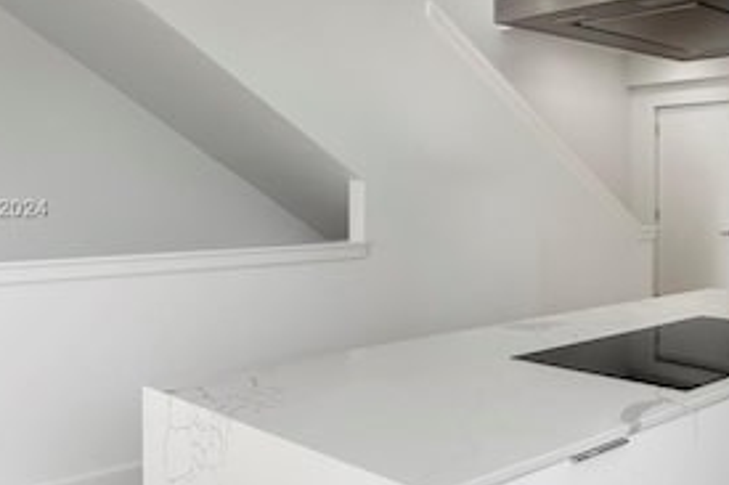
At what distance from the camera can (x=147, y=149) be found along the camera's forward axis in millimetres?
4797

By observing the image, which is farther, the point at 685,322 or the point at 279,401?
the point at 685,322

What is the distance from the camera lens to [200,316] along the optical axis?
375 cm

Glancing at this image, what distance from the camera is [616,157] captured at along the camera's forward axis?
20.7 feet

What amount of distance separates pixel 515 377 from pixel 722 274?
4.57 meters

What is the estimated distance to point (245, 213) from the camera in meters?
5.14

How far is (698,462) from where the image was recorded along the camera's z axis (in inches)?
61.9

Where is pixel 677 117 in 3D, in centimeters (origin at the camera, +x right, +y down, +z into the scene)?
(238, -95, 604)

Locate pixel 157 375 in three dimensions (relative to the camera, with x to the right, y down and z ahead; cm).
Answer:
(-79, 53, 370)

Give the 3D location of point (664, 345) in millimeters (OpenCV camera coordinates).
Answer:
(779, 273, 2084)

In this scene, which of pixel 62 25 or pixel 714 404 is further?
pixel 62 25

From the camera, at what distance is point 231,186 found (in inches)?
200

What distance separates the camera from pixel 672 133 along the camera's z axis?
6.07 metres

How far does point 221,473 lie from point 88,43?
3120 millimetres

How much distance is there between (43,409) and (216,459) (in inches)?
81.4

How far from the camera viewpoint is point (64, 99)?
4577 millimetres

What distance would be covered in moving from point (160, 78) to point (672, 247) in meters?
3.89

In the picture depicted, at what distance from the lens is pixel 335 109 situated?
400cm

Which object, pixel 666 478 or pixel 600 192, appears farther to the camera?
pixel 600 192

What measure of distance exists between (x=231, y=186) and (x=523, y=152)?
1681 mm

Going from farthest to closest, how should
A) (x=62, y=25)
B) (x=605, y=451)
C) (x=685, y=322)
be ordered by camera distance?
(x=62, y=25)
(x=685, y=322)
(x=605, y=451)

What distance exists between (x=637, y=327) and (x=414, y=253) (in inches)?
79.4

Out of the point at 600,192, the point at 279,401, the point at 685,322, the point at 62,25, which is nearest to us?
the point at 279,401
